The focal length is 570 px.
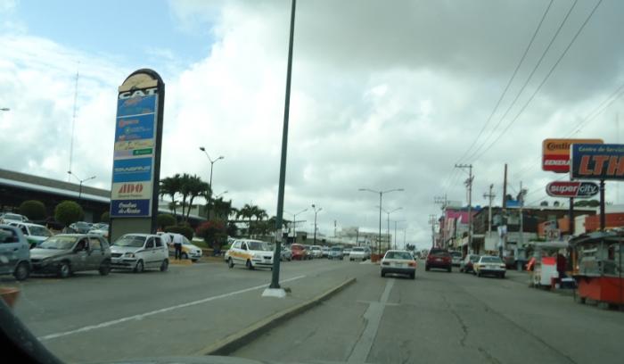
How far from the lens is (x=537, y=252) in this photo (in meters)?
31.7

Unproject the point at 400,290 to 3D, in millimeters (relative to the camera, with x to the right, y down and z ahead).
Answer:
(3430, 4188, 22234)

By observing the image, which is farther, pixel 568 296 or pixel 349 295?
pixel 568 296

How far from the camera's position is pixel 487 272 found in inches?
1542

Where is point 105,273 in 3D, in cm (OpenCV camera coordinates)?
(-805, 357, 2244)

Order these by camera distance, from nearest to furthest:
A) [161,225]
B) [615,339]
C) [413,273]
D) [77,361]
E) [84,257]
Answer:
[77,361] → [615,339] → [84,257] → [413,273] → [161,225]

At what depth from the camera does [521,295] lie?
23469mm

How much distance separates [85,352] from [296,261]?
157 ft

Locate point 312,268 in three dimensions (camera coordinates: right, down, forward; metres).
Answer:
(0.03, 5.77, 38.59)

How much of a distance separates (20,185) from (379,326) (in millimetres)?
59703

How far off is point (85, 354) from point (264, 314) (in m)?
4.94

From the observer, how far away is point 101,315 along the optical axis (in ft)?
37.1

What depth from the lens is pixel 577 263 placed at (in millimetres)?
24281

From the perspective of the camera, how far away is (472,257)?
44812 mm

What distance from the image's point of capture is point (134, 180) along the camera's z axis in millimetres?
31312

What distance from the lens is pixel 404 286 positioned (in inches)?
960

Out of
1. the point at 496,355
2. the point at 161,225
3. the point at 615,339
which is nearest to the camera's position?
the point at 496,355

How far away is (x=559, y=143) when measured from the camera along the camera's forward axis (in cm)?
3531

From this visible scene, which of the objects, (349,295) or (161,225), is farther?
(161,225)

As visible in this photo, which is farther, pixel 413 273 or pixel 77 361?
pixel 413 273

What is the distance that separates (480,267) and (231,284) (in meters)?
23.6

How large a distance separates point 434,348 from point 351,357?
1822 millimetres

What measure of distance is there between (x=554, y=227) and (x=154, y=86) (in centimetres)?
2581
